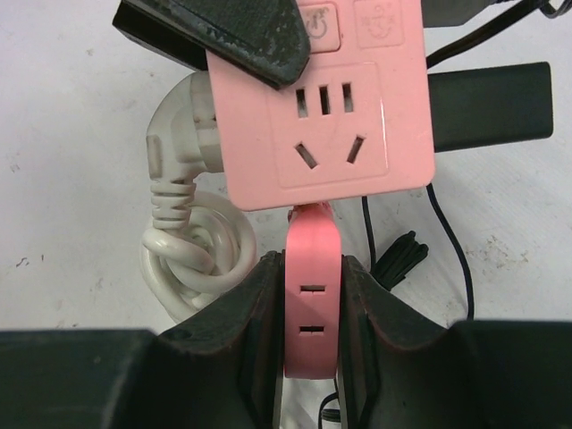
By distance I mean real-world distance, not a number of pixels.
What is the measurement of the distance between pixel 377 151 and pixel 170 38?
10.2cm

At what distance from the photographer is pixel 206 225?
0.166 meters

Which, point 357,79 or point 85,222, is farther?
point 85,222

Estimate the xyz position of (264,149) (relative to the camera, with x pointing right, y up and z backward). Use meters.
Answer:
(-0.006, 0.018, -0.107)

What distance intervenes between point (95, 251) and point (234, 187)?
0.215 m

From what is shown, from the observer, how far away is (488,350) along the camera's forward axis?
3.1 cm

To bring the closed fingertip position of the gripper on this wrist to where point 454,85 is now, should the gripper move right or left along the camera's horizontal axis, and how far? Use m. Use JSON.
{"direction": "right", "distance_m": 0.046}

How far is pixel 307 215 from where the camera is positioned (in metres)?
0.120

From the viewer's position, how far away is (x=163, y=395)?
4.2 cm

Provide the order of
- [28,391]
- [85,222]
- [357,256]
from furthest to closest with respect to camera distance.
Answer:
[85,222], [357,256], [28,391]

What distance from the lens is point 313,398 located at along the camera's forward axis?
8.78 inches

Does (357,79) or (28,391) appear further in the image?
(357,79)

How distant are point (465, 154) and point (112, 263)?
0.257 metres

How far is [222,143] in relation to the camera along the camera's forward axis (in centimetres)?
10.7

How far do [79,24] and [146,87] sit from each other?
0.370 ft

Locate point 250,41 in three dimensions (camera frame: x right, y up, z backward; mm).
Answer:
(-8, 42, -94)

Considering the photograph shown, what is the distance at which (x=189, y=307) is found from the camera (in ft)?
0.535

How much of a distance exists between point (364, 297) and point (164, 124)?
87 millimetres

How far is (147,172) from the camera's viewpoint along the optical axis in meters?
0.301

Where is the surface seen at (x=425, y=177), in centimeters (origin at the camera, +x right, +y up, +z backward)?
(4.0, 1.1, -10.8)

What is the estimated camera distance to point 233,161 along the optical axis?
10.8 cm

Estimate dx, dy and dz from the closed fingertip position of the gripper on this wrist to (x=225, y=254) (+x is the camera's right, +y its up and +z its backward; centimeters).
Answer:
(-3.5, 0.1, -1.9)

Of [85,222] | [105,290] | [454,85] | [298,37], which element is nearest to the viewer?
[298,37]

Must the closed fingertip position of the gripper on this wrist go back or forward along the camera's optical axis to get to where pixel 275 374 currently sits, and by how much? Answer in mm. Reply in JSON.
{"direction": "back", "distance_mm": 33}

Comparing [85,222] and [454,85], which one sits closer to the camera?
[454,85]

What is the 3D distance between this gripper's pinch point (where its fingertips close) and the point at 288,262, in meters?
0.036

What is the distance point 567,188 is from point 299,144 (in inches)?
8.75
